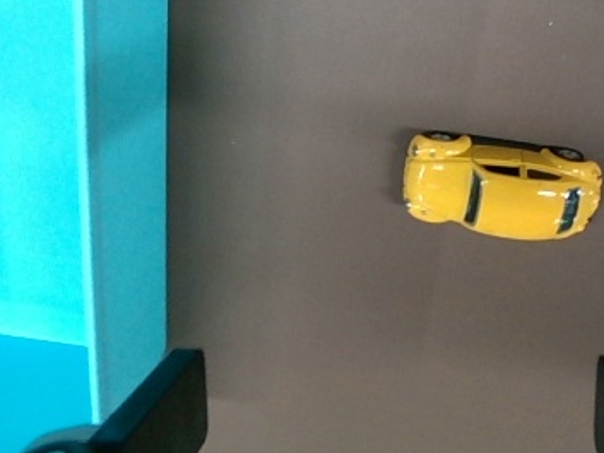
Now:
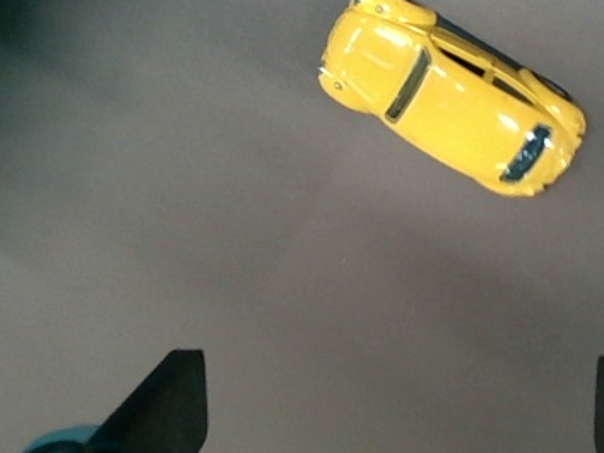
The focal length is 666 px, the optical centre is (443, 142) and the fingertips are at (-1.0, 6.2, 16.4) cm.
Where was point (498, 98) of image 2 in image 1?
[535, 185]
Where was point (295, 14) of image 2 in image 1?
[373, 171]
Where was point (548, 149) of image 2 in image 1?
[582, 197]
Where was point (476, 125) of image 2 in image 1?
[526, 206]
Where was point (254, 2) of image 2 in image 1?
[342, 175]
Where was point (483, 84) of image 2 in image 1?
[522, 181]
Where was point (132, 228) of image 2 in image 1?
[316, 352]
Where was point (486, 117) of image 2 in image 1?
[531, 198]
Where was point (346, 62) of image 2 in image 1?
[422, 195]
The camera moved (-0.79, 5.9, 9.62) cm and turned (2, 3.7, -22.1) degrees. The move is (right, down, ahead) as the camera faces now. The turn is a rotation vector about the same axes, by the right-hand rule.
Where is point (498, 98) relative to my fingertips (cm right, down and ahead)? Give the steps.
In image 1: (535, 185)
Lens distortion: small
With the camera's turn undone = (535, 185) rotated by (-2, -3.7, 22.1) degrees = (466, 231)
Disparity in y = 231 - 98 = 133 px
Pixels from centre = 231 - 142 = 89 px
Depth = (focal length × move down - pixels from centre × move ahead) / disparity = (666 × 5.9 - 89 × 9.62) / 133 = (3929.4 - 856.18) / 133 = 3073.22 / 133 = 23.1 cm
Right of the camera = (x - centre x) × depth / focal length = (498 - 443) × 23.1 / 666 = 1.9 cm
Down from the camera = (y - centre y) × depth / focal length = (98 - 142) × 23.1 / 666 = -1.5 cm
From the fingertips = (right, down, depth) - fingertips = (1.9, -1.5, 23.1) - (-1.0, 6.2, 16.4) = (2.9, -7.7, 6.7) cm
Between the fingers? no
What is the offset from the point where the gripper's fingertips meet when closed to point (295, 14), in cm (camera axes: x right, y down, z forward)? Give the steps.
In image 1: (373, 171)
Lens distortion: small
With the camera's turn undone = (373, 171) rotated by (-2, -3.7, 22.1) degrees = (320, 157)
Disparity in y = 157 - 14 = 143 px
Pixels from centre = 157 - 142 = 15 px
Depth = (focal length × move down - pixels from centre × move ahead) / disparity = (666 × 5.9 - 15 × 9.62) / 143 = (3929.4 - 144.3) / 143 = 3785.1 / 143 = 26.5 cm
Right of the camera = (x - centre x) × depth / focal length = (295 - 443) × 26.5 / 666 = -5.9 cm
Down from the camera = (y - centre y) × depth / focal length = (14 - 142) × 26.5 / 666 = -5.1 cm
From the fingertips = (right, down, depth) - fingertips = (-5.9, -5.1, 26.5) - (-1.0, 6.2, 16.4) = (-4.9, -11.3, 10.1) cm
Between the fingers? no
